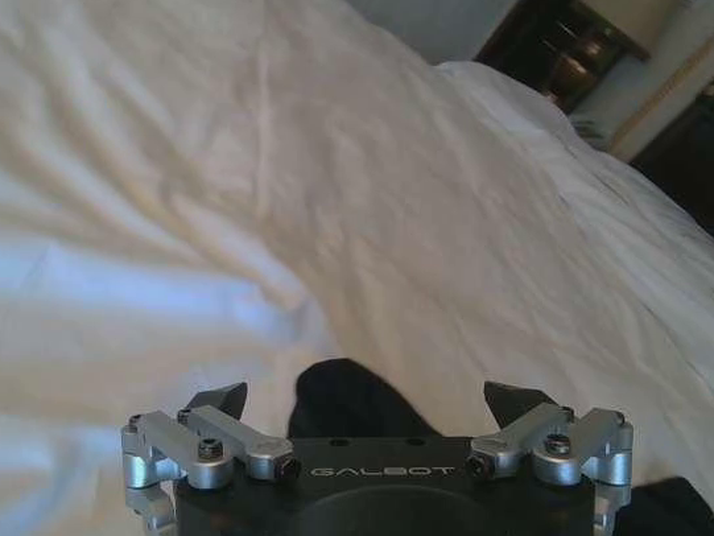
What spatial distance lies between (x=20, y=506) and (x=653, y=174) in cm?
245.6

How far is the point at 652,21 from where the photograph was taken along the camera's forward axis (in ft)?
7.318

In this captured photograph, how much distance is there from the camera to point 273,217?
43.8cm

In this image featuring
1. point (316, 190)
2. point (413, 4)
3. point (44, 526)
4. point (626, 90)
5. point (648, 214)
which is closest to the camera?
point (44, 526)

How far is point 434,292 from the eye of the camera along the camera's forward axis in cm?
53.0

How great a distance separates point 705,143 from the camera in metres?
2.048

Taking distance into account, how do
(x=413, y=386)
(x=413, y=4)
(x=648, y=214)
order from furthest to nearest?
(x=413, y=4) > (x=648, y=214) > (x=413, y=386)

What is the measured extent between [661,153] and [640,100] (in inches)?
14.40

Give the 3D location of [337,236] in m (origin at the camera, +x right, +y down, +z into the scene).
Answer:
(-0.019, -0.029, 0.487)

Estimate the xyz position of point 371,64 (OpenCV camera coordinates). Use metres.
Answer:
(0.028, -0.405, 1.037)

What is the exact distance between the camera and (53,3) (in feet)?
1.589

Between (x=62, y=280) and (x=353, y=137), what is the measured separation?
47.0 cm

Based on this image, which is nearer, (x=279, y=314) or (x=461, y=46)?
(x=279, y=314)

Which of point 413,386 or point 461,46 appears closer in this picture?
point 413,386

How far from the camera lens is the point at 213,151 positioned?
1.520 ft

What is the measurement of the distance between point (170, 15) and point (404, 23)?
10.246ft

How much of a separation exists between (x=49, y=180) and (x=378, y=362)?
0.254 m

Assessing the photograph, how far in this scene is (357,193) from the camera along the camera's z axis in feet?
1.875

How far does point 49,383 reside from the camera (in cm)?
24.1

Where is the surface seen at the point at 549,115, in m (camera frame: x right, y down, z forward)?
(0.594, -0.471, 1.627)

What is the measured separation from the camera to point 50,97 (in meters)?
0.389

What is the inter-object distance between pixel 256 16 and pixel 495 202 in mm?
474

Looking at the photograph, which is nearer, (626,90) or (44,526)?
(44,526)
